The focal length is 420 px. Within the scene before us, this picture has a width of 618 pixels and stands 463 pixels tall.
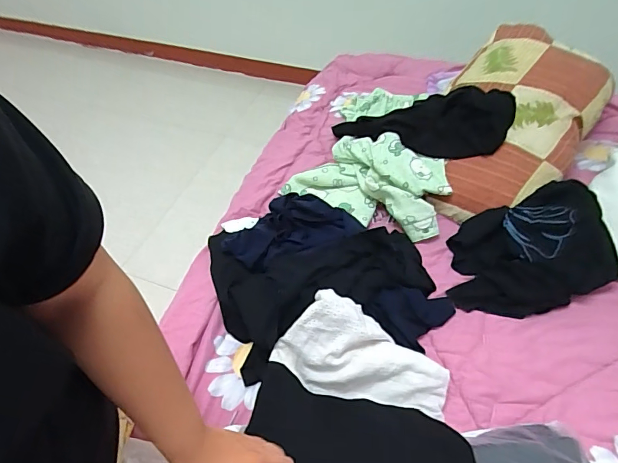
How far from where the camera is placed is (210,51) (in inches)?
84.55

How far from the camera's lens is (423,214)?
865mm

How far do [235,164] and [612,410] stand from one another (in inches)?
60.76

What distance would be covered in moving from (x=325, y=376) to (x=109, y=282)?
15.57 inches

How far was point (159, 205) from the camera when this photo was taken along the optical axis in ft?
5.874

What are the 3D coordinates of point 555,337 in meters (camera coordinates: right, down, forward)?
(0.419, 0.182, 0.744)

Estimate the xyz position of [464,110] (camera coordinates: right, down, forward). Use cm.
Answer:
(32.5, -25.5, 90.4)

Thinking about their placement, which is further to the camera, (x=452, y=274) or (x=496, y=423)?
(x=452, y=274)

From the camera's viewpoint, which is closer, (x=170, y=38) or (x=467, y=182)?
(x=467, y=182)

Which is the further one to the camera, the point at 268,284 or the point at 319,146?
the point at 319,146

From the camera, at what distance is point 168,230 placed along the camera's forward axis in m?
1.669

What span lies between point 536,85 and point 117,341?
98.8cm

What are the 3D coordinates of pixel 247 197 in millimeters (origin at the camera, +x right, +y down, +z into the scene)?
(-143, -80, 971)

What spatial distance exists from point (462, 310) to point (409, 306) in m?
0.100

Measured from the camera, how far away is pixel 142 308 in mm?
382

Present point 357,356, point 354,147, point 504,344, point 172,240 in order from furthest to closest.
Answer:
1. point 172,240
2. point 354,147
3. point 504,344
4. point 357,356

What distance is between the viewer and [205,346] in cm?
74.0

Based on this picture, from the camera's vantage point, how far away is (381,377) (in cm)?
64.9

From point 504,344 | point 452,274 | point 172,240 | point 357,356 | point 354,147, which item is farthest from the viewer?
point 172,240

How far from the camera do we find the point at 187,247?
1.626 m

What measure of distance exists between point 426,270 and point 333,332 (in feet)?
0.931

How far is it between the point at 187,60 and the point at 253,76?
1.296ft

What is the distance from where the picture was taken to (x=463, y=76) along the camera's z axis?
1037mm
